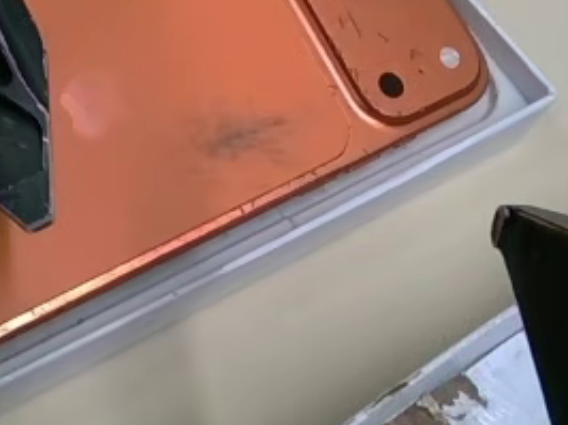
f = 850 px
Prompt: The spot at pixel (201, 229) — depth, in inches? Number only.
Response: 7.4

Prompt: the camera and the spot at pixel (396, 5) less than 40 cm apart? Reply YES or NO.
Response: YES.

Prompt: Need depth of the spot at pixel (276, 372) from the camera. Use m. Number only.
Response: 0.199

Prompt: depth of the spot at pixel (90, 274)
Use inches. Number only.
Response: 6.9

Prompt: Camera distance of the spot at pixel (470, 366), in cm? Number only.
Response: 20.6

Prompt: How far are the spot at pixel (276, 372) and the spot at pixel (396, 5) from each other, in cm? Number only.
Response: 10.0

